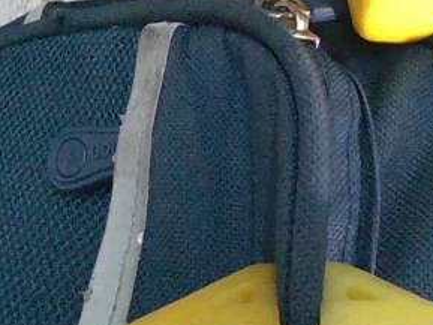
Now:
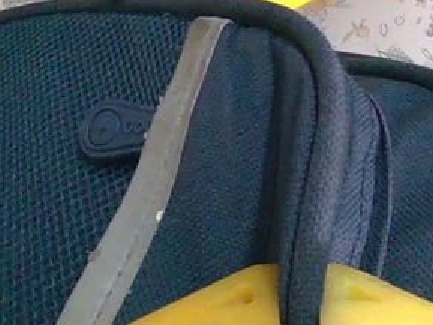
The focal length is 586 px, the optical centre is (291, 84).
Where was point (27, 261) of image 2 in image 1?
moved
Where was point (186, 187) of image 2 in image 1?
moved
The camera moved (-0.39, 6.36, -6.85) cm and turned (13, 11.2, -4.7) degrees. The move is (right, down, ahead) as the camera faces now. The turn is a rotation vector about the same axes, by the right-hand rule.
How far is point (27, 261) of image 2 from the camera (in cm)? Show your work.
In image 1: it moved, so can't triangulate
Depth by eye ≈ 11.5 cm
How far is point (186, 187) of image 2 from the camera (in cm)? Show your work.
In image 1: it moved, so can't triangulate
Depth by eye ≈ 10.8 cm
